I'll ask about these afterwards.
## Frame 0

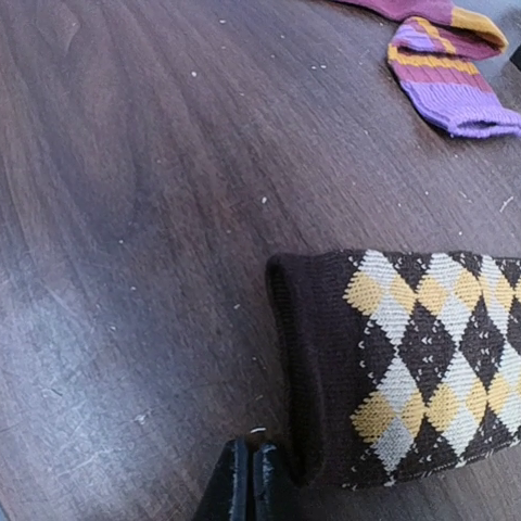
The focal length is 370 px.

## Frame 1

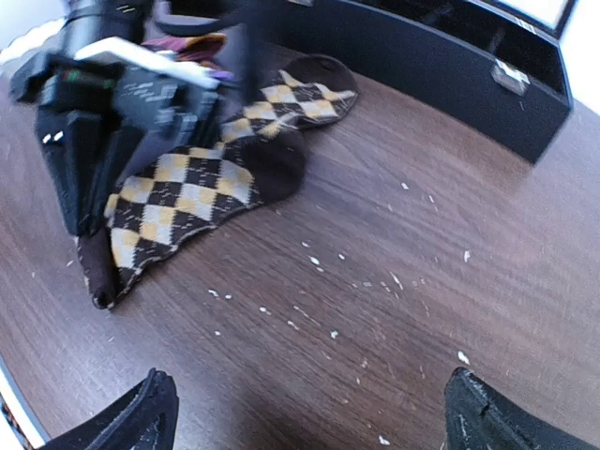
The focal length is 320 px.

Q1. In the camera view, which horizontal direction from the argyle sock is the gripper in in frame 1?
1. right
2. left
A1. 1. right

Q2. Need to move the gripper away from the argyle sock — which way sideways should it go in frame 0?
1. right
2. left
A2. 2. left

